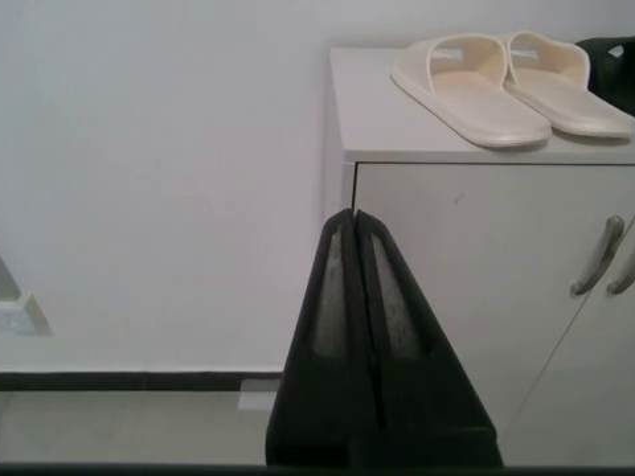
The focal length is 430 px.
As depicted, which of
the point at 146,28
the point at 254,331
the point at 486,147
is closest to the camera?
the point at 486,147

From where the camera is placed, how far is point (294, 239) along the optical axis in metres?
0.65

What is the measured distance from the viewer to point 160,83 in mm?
514

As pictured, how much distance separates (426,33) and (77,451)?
903 mm

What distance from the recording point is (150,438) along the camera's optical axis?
2.651 ft

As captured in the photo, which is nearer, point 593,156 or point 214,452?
point 593,156

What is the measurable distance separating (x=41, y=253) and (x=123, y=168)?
21.5cm

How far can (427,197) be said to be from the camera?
0.31 m

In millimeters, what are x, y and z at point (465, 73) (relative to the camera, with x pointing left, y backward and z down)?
(-129, -378, -145)

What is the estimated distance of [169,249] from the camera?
2.158 ft

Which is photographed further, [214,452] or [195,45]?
[214,452]

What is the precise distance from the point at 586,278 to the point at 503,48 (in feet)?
0.69

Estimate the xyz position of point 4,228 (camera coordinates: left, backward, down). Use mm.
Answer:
(461, -621, -14)

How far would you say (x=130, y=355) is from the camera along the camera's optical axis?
0.81m

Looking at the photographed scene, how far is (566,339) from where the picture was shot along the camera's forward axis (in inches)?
17.06

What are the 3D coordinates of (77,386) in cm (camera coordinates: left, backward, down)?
(48.5, -84.8, 30.0)

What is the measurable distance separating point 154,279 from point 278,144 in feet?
1.03

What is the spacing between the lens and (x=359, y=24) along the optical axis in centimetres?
49.0

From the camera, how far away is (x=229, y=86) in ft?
1.71

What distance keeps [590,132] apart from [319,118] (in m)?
0.32

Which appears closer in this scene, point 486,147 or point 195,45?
point 486,147

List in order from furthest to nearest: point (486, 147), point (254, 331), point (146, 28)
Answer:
1. point (254, 331)
2. point (146, 28)
3. point (486, 147)

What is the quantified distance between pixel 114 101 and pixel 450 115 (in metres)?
0.41
